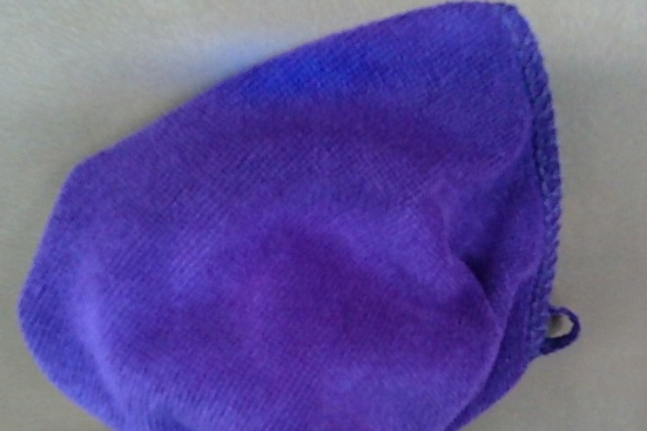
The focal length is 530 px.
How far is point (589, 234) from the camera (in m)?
0.146
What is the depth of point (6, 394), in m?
0.137
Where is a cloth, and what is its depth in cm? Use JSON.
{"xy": [293, 280], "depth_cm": 11.5}
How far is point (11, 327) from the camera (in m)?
0.130
